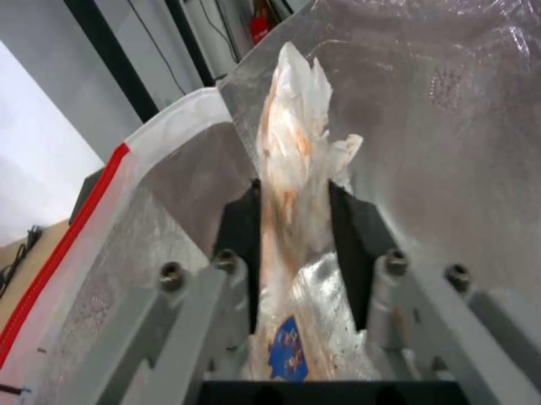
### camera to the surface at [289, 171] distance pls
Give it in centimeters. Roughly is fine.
It's about 12 centimeters away.

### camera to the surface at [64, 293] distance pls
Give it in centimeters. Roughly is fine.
It's about 20 centimeters away.

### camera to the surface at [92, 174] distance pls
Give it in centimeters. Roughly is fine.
It's about 73 centimeters away.

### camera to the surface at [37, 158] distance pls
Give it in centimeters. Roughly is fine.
It's about 71 centimeters away.

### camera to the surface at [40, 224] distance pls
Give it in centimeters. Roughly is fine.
It's about 85 centimeters away.

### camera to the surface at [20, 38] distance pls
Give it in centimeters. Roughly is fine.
It's about 58 centimeters away.

